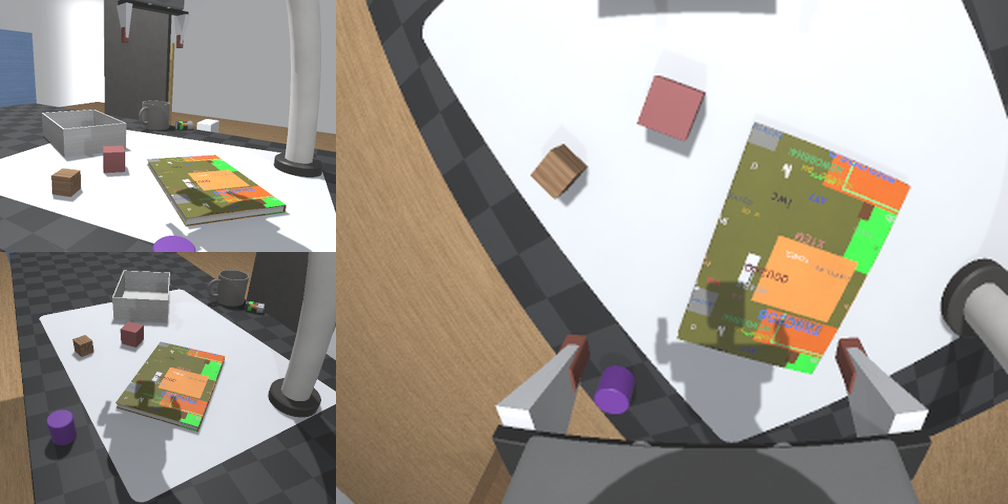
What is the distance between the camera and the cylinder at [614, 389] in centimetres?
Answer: 40.8
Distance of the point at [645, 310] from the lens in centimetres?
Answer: 41.0
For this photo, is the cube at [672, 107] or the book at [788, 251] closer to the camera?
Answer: cube
